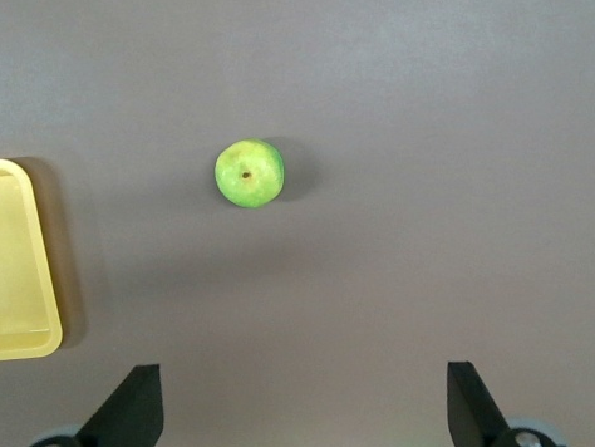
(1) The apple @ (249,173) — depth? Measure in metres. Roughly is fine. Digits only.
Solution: 0.55
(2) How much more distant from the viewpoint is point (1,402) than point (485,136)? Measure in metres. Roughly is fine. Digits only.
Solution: 0.15
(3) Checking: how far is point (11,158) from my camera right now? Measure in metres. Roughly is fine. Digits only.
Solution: 0.64
